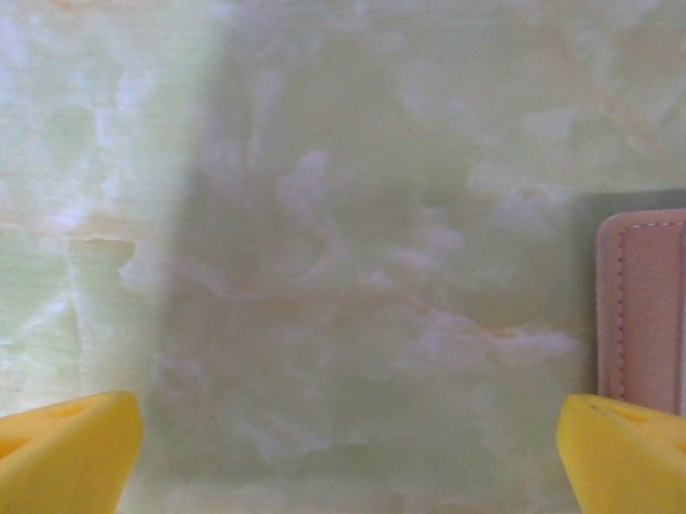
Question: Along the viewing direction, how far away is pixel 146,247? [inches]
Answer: Roughly 3.8 inches from the viewpoint.

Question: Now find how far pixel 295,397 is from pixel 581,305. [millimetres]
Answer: 69 millimetres or so.

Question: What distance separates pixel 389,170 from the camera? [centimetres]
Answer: The depth is 9.4 centimetres.

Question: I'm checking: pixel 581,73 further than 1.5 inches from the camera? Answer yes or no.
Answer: yes

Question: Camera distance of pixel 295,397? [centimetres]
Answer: 9.8 centimetres, roughly.

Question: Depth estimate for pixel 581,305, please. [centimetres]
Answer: About 9.4 centimetres.

